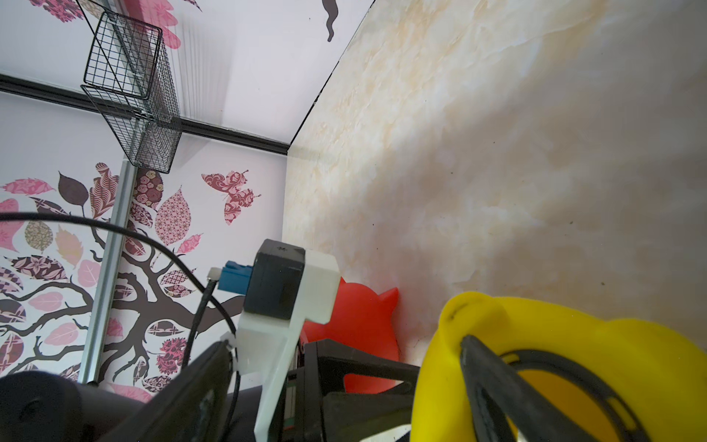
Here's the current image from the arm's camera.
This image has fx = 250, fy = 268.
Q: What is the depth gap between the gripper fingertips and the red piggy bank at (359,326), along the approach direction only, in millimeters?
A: ~98 mm
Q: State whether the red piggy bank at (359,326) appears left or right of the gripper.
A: right
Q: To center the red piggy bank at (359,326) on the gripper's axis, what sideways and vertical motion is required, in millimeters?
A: right 12 mm / down 101 mm
